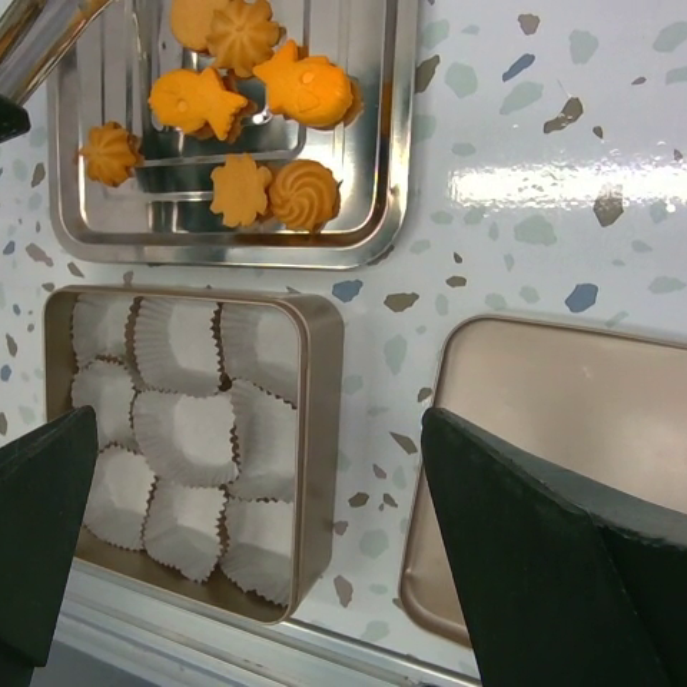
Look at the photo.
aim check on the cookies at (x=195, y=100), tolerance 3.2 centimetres No.
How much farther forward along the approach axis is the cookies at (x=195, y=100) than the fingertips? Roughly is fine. Roughly 10 inches.
